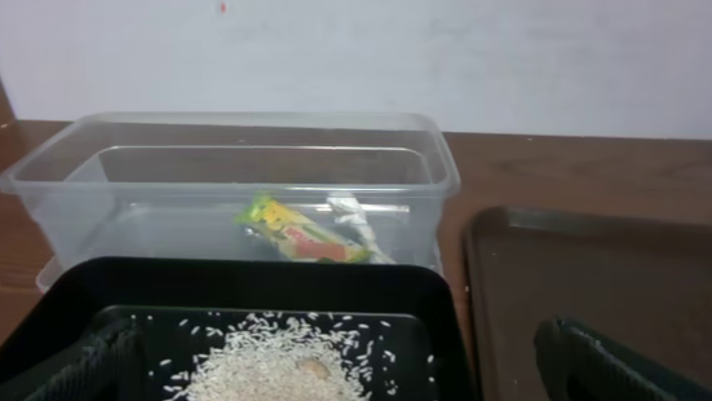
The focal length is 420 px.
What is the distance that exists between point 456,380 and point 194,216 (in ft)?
0.687

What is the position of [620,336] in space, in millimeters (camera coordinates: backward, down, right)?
(-307, 97, 189)

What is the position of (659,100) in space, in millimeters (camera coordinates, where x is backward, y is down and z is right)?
(-580, -136, 412)

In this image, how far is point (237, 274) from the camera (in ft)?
1.001

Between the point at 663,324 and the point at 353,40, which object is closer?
the point at 663,324

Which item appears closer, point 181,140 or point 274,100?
point 181,140

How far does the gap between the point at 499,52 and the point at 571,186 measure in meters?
0.198

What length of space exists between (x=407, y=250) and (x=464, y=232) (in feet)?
0.366

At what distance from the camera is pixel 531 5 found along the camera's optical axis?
20.47 inches

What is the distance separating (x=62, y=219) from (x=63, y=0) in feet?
1.312

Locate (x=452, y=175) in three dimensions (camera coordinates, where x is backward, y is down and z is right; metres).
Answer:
(-0.293, -0.018, 0.067)

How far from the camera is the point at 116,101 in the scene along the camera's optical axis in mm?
604

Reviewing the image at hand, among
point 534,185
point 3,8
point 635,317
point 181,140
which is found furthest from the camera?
point 3,8

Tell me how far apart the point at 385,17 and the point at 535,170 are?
0.877ft

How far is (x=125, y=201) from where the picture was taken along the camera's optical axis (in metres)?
0.299

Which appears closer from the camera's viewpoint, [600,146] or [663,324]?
[663,324]

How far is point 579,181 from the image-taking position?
498mm

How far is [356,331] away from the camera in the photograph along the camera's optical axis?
303 millimetres

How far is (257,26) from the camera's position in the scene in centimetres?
54.2

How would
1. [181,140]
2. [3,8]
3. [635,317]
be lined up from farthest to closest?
1. [3,8]
2. [181,140]
3. [635,317]

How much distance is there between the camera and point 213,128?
392 millimetres

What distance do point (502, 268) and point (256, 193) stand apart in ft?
0.713

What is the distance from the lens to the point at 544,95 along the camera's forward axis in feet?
1.905
